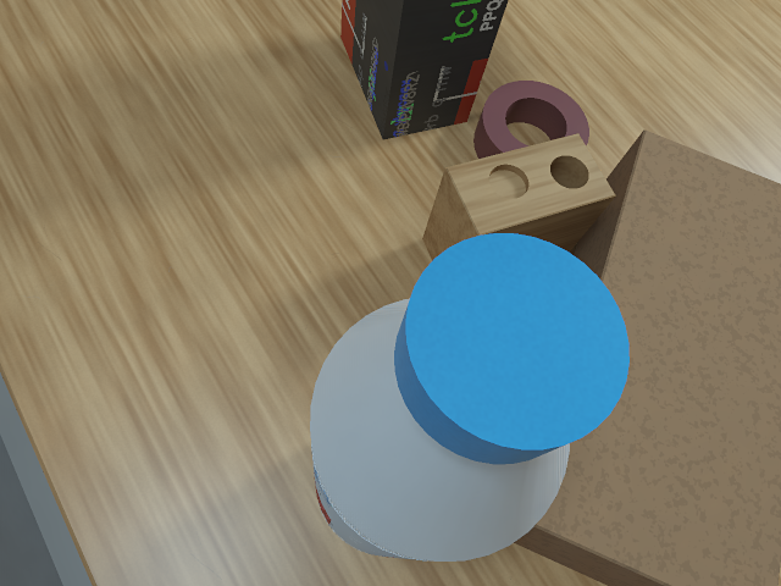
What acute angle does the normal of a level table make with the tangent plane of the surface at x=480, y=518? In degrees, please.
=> around 24°
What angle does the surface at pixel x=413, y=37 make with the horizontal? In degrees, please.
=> around 90°
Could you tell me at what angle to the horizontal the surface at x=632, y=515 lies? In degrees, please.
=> around 0°
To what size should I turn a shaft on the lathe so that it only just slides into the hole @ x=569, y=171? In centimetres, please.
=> around 1.6 centimeters
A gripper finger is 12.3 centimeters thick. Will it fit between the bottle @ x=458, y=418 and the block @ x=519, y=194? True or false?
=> false
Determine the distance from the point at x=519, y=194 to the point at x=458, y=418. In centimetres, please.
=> around 17.5 centimeters
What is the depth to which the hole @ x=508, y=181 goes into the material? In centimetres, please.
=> around 0.4 centimeters
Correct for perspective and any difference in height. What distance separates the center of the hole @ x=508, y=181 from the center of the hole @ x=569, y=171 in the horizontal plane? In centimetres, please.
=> around 2.6 centimeters
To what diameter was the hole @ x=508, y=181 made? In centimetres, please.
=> around 1.6 centimeters
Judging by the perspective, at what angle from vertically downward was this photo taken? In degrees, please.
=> around 25°
